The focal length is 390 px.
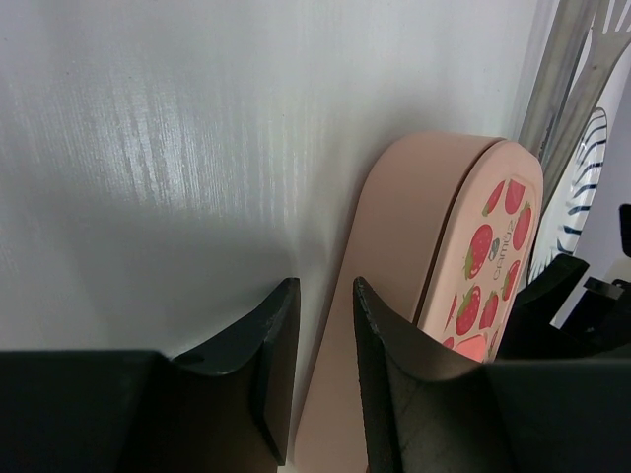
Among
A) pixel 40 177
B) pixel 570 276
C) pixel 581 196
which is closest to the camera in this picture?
pixel 40 177

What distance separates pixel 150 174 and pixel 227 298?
0.050 metres

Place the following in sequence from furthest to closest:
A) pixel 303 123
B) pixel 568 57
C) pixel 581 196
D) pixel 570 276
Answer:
pixel 581 196, pixel 570 276, pixel 568 57, pixel 303 123

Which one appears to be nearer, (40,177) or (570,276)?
(40,177)

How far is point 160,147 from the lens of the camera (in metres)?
0.099

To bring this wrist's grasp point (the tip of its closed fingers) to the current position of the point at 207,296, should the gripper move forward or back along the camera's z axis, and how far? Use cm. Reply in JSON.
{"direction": "back", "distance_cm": 2.5}

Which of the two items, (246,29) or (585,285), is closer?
(246,29)

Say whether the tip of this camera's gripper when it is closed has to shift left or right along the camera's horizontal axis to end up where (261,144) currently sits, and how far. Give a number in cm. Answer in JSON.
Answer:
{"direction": "left", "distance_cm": 2.0}

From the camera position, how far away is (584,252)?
0.588 metres

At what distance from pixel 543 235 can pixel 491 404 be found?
406 millimetres

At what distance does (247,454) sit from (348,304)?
3.56 inches

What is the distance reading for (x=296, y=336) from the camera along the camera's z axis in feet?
0.432

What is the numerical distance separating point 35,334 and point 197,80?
0.075 metres

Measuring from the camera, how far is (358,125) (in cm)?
15.1

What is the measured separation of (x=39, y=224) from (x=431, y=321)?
11.7cm

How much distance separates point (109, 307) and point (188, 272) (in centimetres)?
2.3

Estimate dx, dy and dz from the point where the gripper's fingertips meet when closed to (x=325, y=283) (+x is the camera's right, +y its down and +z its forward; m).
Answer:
(0.001, 0.001, 0.017)

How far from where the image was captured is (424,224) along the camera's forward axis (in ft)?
0.431

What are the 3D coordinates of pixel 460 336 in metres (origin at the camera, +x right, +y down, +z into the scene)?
(0.058, 0.041, 0.160)

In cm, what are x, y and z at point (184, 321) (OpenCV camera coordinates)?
(-4.3, 2.7, 12.1)

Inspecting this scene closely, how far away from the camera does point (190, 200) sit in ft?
0.362

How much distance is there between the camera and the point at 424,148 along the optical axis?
14.3cm

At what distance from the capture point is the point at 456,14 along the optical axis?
175mm

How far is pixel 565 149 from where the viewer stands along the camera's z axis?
0.927 feet

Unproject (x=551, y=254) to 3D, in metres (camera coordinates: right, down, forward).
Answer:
(0.260, 0.020, 0.429)

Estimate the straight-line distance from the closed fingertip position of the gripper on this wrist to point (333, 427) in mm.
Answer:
63

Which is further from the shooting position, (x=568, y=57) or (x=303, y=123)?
(x=568, y=57)
